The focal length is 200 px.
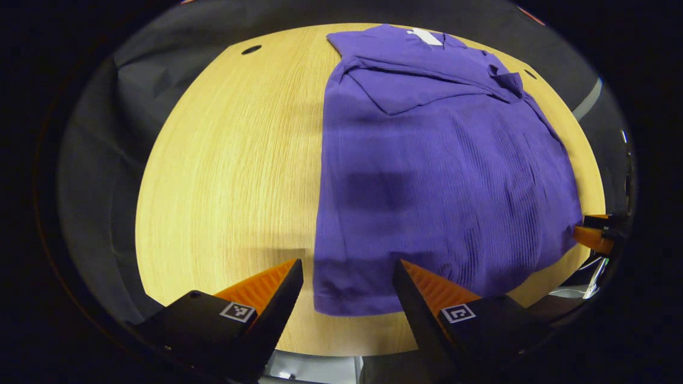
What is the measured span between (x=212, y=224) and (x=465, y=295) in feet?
0.791

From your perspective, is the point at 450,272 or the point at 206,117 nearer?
the point at 450,272

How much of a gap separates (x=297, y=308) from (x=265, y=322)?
0.098m

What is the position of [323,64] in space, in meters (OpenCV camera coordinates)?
(-0.030, -0.235, 0.247)

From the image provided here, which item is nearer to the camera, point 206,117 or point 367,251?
point 367,251

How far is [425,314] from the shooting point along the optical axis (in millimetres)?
73

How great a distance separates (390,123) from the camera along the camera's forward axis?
0.192m

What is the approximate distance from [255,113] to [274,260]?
21.0 centimetres

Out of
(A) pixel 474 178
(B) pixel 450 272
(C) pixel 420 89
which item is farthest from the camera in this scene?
(C) pixel 420 89

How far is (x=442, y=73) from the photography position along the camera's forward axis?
0.213 metres

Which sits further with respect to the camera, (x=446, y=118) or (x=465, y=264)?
(x=446, y=118)

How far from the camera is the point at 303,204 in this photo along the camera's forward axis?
0.589ft

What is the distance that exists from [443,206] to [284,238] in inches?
6.00

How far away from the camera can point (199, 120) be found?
230mm

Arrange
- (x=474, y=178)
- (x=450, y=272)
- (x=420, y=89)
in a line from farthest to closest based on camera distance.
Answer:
(x=420, y=89) > (x=474, y=178) > (x=450, y=272)

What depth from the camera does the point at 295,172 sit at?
7.50 inches

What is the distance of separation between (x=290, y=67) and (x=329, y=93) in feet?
0.415

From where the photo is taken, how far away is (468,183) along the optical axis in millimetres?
161

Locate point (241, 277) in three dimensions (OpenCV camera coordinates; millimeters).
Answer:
(-104, 99, 159)

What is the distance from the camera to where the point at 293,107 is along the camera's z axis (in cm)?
21.9

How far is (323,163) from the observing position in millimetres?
187

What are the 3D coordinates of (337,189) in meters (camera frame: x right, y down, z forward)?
(-0.004, -0.002, 0.175)

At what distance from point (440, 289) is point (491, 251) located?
3.69 inches
